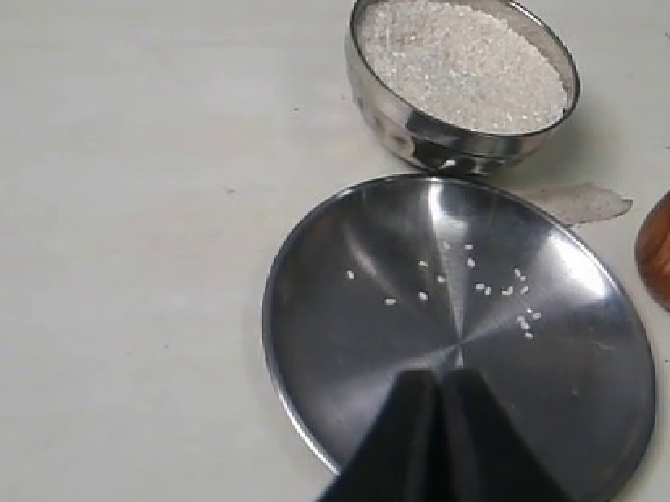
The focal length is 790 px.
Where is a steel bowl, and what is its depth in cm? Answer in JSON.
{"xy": [430, 142], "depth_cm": 42.5}
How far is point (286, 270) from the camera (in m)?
0.387
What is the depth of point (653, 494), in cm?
38.8
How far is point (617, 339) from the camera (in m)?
0.433
